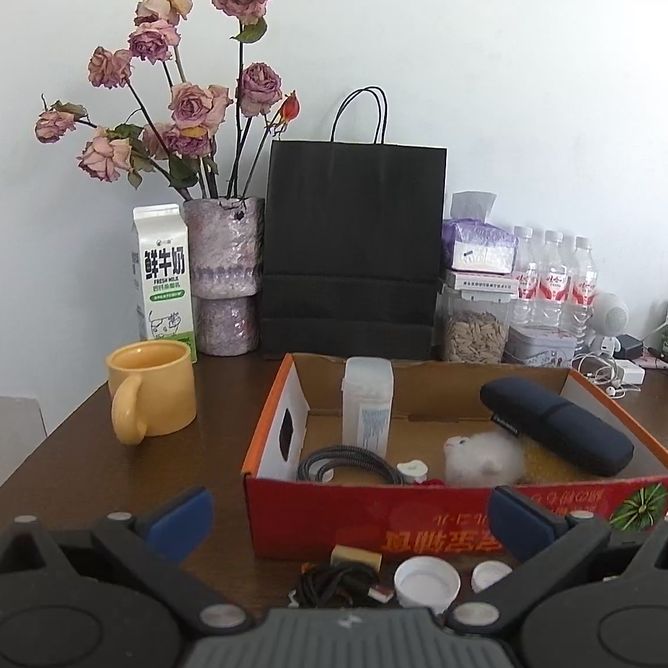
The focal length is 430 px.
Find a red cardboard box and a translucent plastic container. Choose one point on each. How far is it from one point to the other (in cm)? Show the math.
Red cardboard box: at (297, 521), depth ~ 26.2 cm
Translucent plastic container: at (368, 376), depth ~ 37.8 cm
Offset in the image plane ~ 10.5 cm
Depth offset = 37.8 - 26.2 = 11.6 cm
Distance = sqrt(offset in the image plane**2 + depth offset**2) = sqrt(10.5**2 + 11.6**2) = 15.6 cm
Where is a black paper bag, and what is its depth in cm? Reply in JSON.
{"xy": [352, 233], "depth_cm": 59.2}
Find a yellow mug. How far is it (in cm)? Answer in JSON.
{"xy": [152, 392], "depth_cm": 40.0}
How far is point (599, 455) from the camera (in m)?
0.279
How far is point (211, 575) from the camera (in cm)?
26.1
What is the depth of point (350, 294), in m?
0.622
